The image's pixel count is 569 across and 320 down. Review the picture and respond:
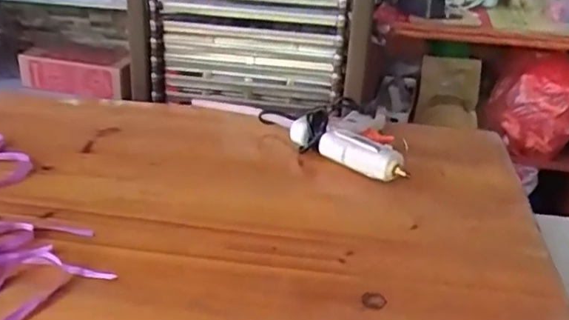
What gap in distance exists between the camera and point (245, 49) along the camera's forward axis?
1.62 m

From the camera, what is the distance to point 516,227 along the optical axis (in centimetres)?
64.9

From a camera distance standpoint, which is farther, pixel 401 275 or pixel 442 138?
pixel 442 138

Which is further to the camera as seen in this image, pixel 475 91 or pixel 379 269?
pixel 475 91

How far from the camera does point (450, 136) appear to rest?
842 mm

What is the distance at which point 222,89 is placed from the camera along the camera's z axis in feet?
5.47

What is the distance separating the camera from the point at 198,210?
63.5 cm

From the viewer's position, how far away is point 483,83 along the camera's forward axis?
189.3cm

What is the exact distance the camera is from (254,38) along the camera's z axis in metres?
1.61

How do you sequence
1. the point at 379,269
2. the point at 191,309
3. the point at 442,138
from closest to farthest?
1. the point at 191,309
2. the point at 379,269
3. the point at 442,138

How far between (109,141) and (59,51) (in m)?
1.55

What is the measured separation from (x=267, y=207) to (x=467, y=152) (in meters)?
0.31

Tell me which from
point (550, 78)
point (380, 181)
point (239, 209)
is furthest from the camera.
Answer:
point (550, 78)

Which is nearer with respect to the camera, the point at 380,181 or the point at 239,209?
the point at 239,209

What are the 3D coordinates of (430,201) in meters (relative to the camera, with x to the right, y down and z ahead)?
(0.173, 0.049, 0.689)

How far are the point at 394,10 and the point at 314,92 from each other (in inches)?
14.82

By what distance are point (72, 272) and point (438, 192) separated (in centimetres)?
42.7

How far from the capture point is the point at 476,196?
27.62 inches

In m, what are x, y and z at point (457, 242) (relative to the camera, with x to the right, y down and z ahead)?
(0.183, 0.087, 0.610)

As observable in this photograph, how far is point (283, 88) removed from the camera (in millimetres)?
1668

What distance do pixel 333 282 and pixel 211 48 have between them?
115.7 cm

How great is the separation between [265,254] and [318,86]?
1.11 metres

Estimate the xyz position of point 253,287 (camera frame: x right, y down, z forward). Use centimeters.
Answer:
(-2.9, 11.8, 53.7)
